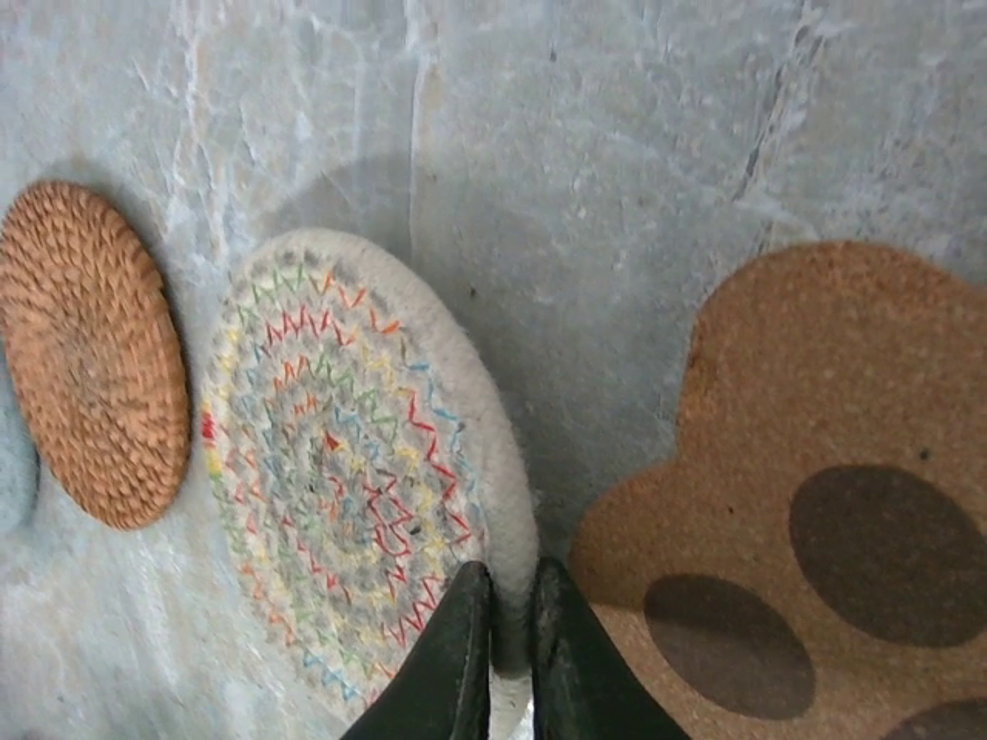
What about the round wicker coaster @ x=94, y=355, within 400 millimetres of the jaw tips?
=> Yes
